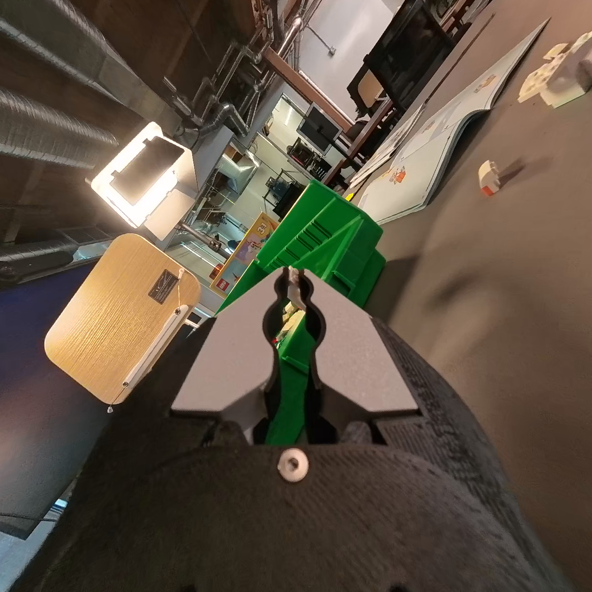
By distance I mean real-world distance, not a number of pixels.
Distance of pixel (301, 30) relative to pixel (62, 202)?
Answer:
16.0 ft
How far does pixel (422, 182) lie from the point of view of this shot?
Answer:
0.9 ft
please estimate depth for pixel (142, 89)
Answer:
8.9 ft
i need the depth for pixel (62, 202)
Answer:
10.1 ft
